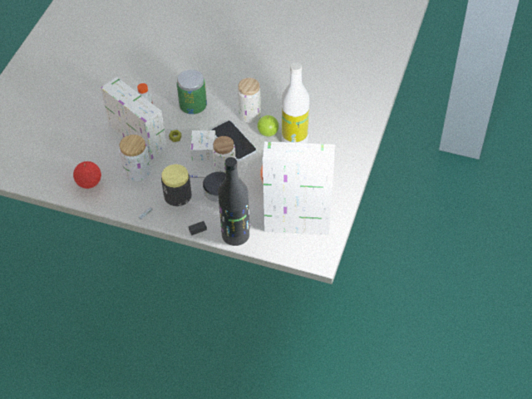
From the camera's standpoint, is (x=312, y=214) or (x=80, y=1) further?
(x=80, y=1)

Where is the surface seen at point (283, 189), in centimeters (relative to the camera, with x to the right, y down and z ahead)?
(4.5, -2.6, 239.0)

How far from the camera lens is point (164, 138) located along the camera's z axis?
2.688m

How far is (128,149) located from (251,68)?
1.814ft

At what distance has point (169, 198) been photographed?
2571 millimetres

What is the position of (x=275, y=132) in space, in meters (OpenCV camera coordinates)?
(0.027, -0.192, 2.727)

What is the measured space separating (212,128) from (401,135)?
54.72 inches

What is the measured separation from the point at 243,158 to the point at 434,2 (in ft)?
6.971

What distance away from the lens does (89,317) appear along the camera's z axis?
343.2cm

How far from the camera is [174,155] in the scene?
271.2cm

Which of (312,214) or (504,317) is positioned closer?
(312,214)

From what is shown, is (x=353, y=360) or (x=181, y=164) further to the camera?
(x=353, y=360)

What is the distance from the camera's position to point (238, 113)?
281.0 cm

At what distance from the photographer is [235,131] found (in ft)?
9.036

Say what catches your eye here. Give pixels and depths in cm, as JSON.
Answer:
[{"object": "jar", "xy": [176, 185], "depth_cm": 252.7}]

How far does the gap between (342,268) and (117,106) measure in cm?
124.4

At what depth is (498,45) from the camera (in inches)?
133.12

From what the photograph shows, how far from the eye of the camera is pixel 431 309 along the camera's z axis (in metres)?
3.431
